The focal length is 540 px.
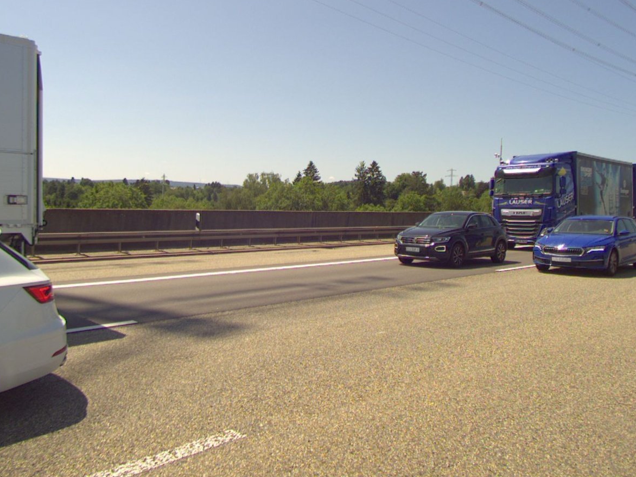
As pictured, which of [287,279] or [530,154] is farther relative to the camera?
[530,154]

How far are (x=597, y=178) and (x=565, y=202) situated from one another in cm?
379

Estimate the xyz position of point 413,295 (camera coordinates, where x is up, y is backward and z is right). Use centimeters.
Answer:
(-97, -1001, 168)

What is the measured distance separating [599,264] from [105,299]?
11507 millimetres

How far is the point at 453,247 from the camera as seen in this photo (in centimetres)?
1508

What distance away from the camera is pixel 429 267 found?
14.9m

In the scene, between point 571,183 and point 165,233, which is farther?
point 571,183

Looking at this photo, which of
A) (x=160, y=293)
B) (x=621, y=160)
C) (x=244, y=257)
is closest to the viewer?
(x=160, y=293)

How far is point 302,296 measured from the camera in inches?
369

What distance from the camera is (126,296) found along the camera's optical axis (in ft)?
29.1

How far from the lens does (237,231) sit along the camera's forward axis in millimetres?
19277

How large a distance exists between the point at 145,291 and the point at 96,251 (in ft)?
24.8

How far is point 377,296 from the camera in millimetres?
9757

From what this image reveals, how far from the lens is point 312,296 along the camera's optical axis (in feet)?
30.8

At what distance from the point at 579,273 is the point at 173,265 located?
10170mm

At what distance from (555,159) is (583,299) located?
13.6 metres

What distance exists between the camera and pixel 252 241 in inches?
839

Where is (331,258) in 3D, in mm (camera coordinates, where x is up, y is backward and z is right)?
(-595, -16972, 391)

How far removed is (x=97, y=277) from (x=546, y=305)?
28.5ft

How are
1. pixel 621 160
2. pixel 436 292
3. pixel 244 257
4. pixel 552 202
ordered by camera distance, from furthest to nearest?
pixel 621 160 → pixel 552 202 → pixel 244 257 → pixel 436 292

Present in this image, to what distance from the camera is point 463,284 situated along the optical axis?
1174cm

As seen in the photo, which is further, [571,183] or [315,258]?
[571,183]

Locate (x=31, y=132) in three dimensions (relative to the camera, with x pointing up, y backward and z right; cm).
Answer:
(135, -674, -383)
